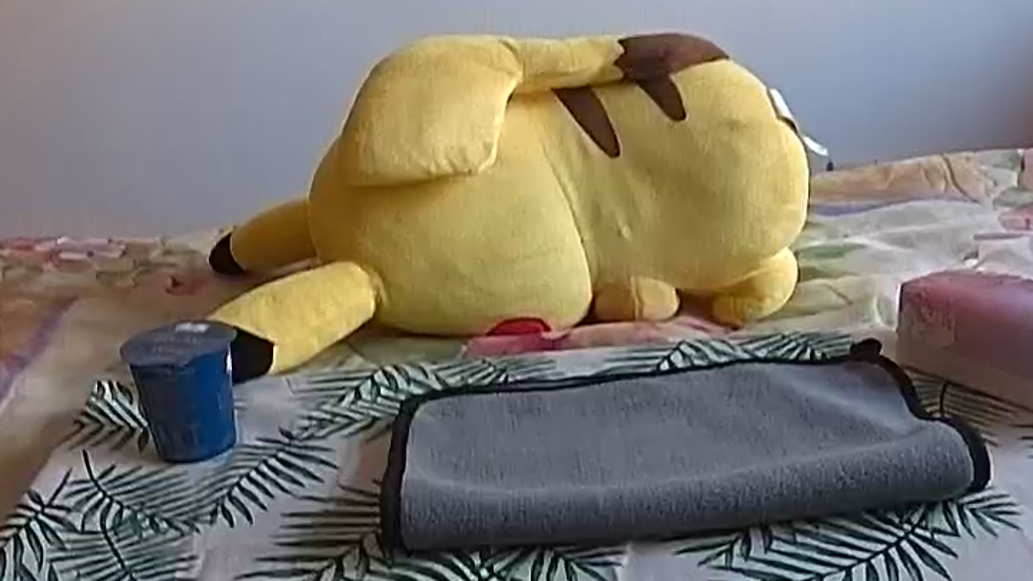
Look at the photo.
Input: If this photo were mirrored top-to-bottom, would the small dark blue cup at pixel (180, 391) appear on the right or left of the yellow Pikachu plush at pixel (550, 182)?
(A) right (B) left
Output: (B)
Input: Would nudging the tissue pack at pixel (1029, 341) leftward in the camera's view give it more room from the small dark blue cup at pixel (180, 391)?
(A) no (B) yes
Output: (A)
Input: If I flick the grey towel at pixel (681, 450) sideways toward whichever left-or-right border of the image is closest, does it go right or left?
(A) right (B) left
Output: (A)
